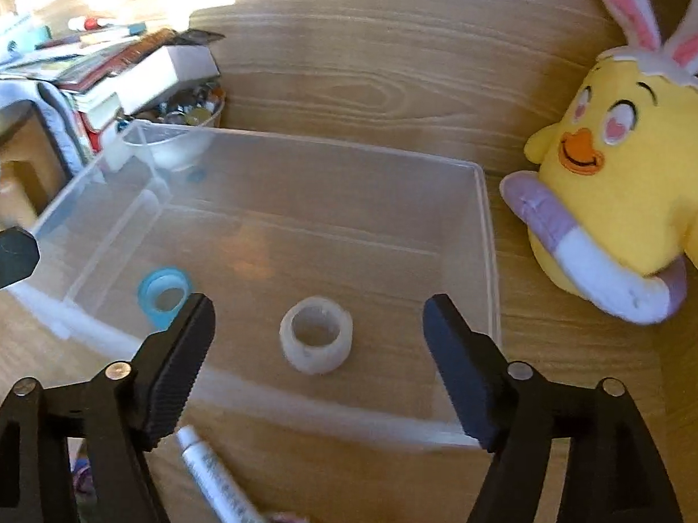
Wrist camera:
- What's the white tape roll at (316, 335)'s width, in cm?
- 3.8 cm
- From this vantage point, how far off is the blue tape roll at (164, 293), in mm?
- 211 mm
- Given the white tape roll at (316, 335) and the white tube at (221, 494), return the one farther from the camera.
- The white tape roll
